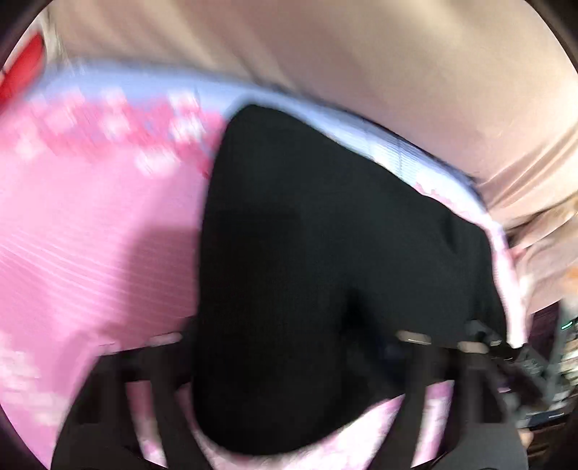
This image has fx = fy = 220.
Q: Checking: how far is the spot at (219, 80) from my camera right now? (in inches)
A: 10.8
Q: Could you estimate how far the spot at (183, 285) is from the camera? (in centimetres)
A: 13.4
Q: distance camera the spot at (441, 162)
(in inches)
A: 15.0
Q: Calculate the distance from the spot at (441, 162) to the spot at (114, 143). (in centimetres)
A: 56.2
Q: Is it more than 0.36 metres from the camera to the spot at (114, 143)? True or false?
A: false
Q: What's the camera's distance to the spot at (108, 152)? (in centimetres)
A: 15.9
